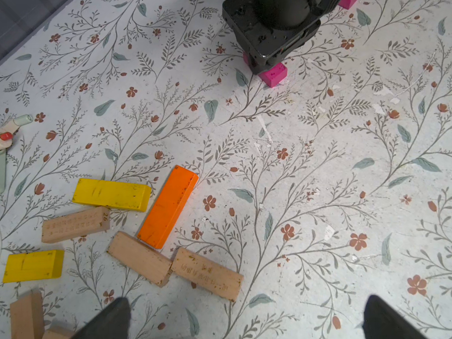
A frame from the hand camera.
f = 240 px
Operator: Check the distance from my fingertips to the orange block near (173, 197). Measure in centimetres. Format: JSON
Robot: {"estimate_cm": 19.8}
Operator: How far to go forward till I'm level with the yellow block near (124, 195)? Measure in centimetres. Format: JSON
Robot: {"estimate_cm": 17.6}
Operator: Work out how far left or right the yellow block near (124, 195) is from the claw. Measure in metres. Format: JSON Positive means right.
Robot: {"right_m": -0.142}
